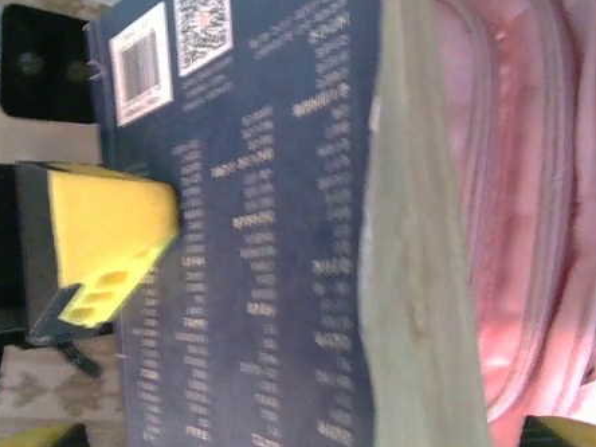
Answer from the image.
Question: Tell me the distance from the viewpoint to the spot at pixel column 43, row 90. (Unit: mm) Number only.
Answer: 197

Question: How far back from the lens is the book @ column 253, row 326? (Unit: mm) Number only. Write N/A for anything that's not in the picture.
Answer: 126

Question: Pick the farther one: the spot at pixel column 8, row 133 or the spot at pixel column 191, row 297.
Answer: spot at pixel column 8, row 133

